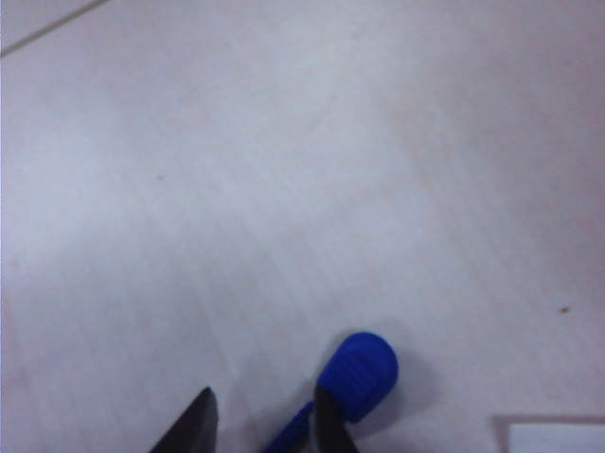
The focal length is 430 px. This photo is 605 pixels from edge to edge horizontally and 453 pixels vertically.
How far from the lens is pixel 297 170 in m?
0.120

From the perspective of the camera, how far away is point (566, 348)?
95mm

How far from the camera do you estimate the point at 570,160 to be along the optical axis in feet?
0.351

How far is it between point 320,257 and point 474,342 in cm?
4.2

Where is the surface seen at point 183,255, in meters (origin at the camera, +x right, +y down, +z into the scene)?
(-0.033, 0.008, 0.119)

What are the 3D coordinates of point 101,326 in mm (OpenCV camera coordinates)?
(-54, 27, 117)

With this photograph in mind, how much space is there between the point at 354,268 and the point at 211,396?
0.147ft

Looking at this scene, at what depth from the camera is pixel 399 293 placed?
10.5cm

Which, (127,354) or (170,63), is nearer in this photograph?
(127,354)

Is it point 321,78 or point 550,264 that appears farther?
point 321,78

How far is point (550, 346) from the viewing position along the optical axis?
0.315ft

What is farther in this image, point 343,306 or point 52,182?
point 52,182

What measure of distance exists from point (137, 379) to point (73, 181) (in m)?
0.063

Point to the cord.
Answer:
(289, 438)

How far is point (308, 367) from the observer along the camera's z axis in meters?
0.104

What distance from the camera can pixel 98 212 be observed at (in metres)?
0.127

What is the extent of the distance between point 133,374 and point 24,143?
0.277 ft

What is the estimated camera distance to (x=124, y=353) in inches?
4.47
